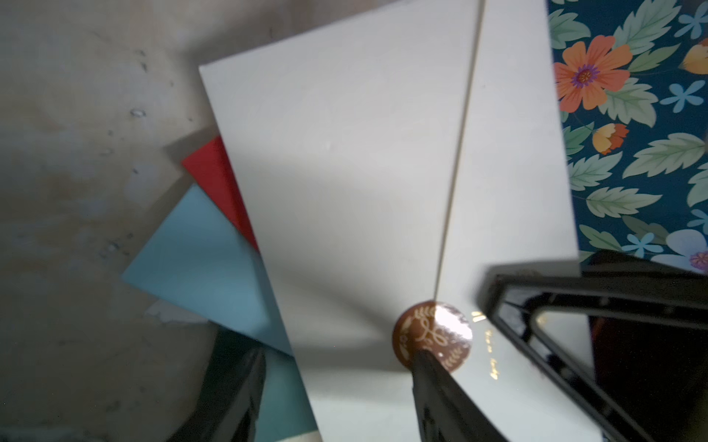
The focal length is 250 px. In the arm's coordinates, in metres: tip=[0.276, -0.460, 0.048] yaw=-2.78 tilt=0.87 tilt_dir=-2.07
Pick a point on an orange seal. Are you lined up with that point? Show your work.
Orange seal: at (431, 327)
Where the gripper would land if lowered straight down: (338, 359)
Offset right in the picture ≈ 0.025 m
Offset up in the picture ≈ 0.013 m
Picture right, in the arm's axes = (cos(yaw), sin(yaw)) = (cos(-2.78), sin(-2.78)) = (-0.935, -0.354)
Picture up, in the arm's axes = (-sin(yaw), cos(yaw)) = (0.354, -0.935)
Move = offset right × picture right + offset up × picture up = 0.025 × (-0.935, -0.354) + 0.013 × (0.354, -0.935) = (-0.019, -0.021) m
Target = tip + move = (0.276, -0.460) + (-0.019, -0.021) = (0.257, -0.481) m
Distance to move = √((-0.019)² + (-0.021)²) = 0.028 m
Lined up (within 0.02 m)? 0.028 ≥ 0.02, so no
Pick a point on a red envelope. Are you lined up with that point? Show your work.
Red envelope: at (207, 164)
Where the gripper would land if lowered straight down: (338, 359)
Offset right in the picture ≈ -0.043 m
Offset up in the picture ≈ 0.069 m
Picture right, in the arm's axes = (cos(yaw), sin(yaw)) = (cos(-2.78), sin(-2.78)) = (-0.935, -0.354)
Picture up, in the arm's axes = (-sin(yaw), cos(yaw)) = (0.354, -0.935)
Move = offset right × picture right + offset up × picture up = -0.043 × (-0.935, -0.354) + 0.069 × (0.354, -0.935) = (0.065, -0.049) m
Target = tip + move = (0.276, -0.460) + (0.065, -0.049) = (0.341, -0.509) m
Distance to move = √(0.065² + (-0.049)²) = 0.081 m
Lined up (within 0.02 m)? 0.081 ≥ 0.02, so no
